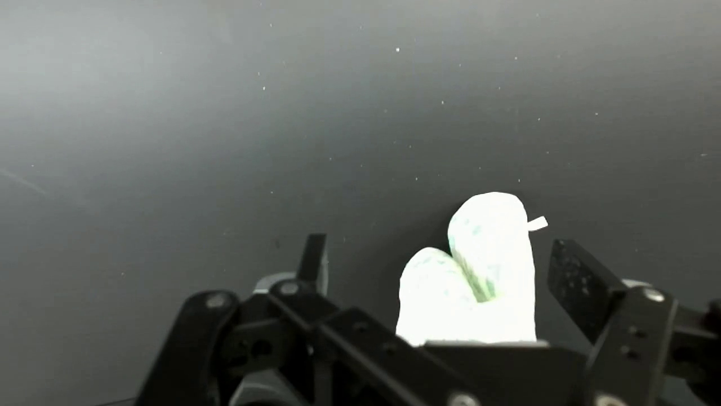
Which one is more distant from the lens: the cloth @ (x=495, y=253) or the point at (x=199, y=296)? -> The cloth @ (x=495, y=253).
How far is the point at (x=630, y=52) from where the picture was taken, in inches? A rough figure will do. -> About 14in.
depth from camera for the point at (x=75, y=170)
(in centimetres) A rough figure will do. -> About 39cm.
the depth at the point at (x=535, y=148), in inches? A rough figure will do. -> About 15in.
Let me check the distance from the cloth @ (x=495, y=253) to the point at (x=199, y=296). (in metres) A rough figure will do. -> About 0.25m.
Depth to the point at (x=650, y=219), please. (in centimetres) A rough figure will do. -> About 39cm.
